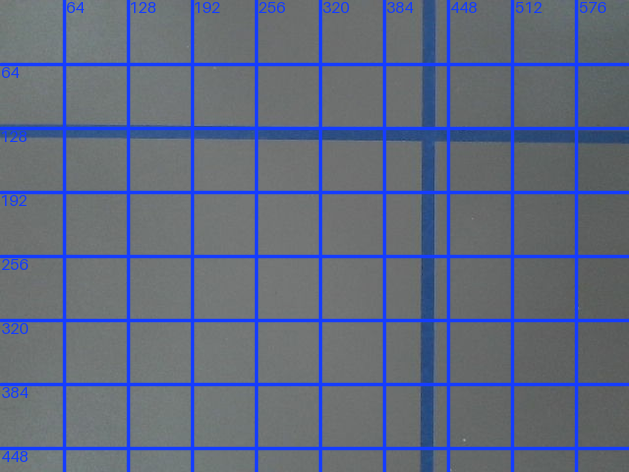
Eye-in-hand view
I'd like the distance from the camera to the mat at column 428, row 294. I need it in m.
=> Maybe 0.351 meters.
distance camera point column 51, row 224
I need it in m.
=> Estimated at 0.346 meters.
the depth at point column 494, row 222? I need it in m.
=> The camera is 0.350 meters from point column 494, row 222.
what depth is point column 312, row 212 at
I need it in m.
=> Roughly 0.348 meters from the viewpoint.
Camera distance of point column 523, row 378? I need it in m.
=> Point column 523, row 378 sits about 0.353 meters away.
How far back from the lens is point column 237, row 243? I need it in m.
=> I'd say 0.348 meters.
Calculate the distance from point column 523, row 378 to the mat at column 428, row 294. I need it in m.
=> Looks like 0.100 meters.
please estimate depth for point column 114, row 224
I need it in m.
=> It's roughly 0.347 meters from the lens.
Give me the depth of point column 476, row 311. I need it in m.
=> That's 0.352 meters.
